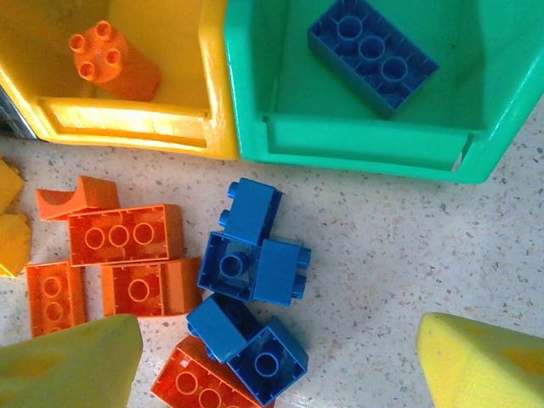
the green bin seen at <356, 139> depth from viewpoint: 15.4 cm
closest to lens, the spot at <264, 77> or the spot at <168, 218>: The spot at <264, 77>
the spot at <468, 353>/the orange-red neighbour seen at <201, 387> farther from lens: The orange-red neighbour seen at <201, 387>
dist the orange-red neighbour seen at <201, 387> to the spot at <440, 207>: 16.8 cm
sensor-to-spot at <512, 48> distance: 12.9 cm
range to the spot at <93, 43>: 17.5 cm
Euclidean distance the spot at <512, 48> to the green bin seen at <356, 139>: 6.8 cm
camera range to the spot at <440, 207>: 18.7 cm
